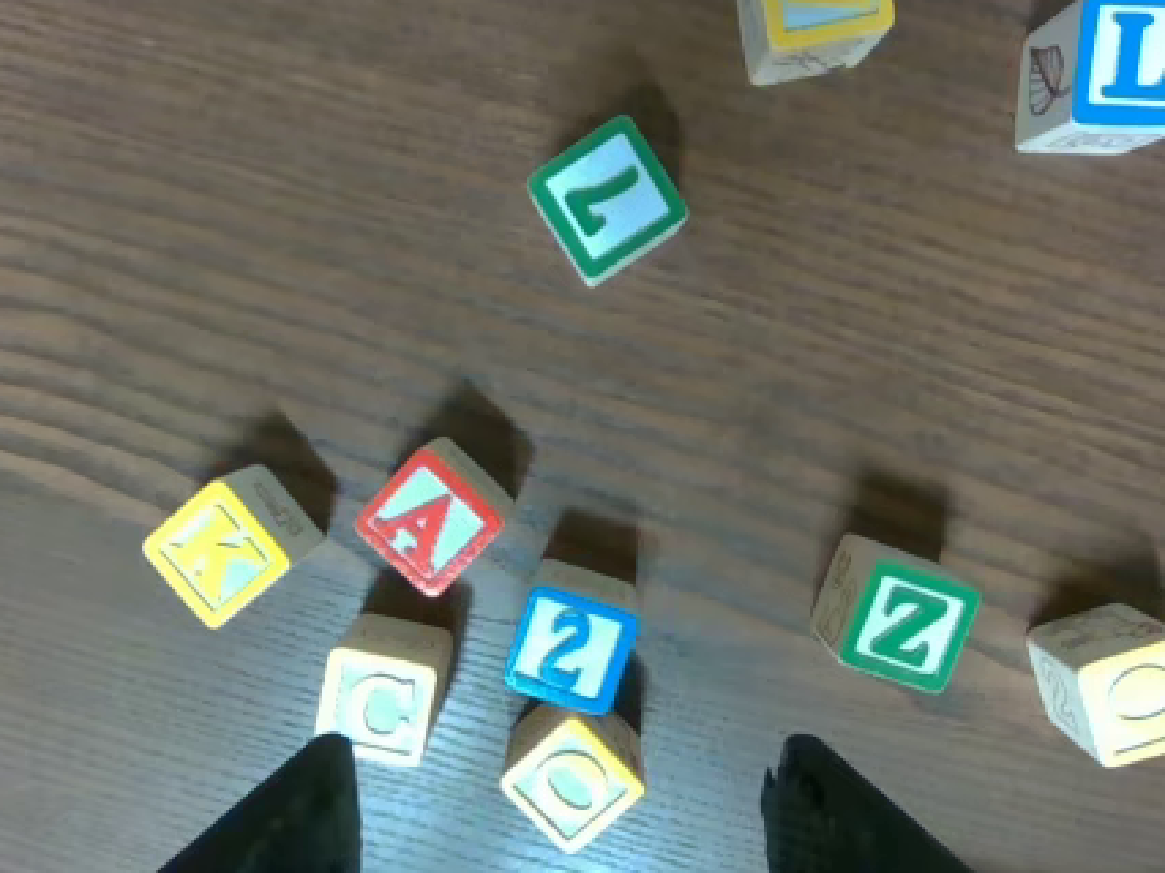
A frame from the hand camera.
> Suppose someone mistakenly exchanged the positions of the wooden cube seen at (388, 667) and the block seen at (1114, 61). Would the wooden cube seen at (388, 667) end up on the left or right of the block seen at (1114, 61) from this camera's view?
right
> Which way do you tap the yellow-faced cube seen at (1114, 661), right or left in this view, to close the gap between it and the wooden cube seen at (388, 667)?
left
> If the arm reached for the image centre instead of the block seen at (1114, 61), which way would it be off from the block seen at (1114, 61), right or left?
left
> Measuring in pixels up from the bottom edge of the photo, is the wooden cube seen at (388, 667) at a lesser height than the block seen at (1114, 61)?
yes
> Compared with the block seen at (1114, 61), does the wooden cube seen at (388, 667) have more room between it and the photo's bottom edge?
no
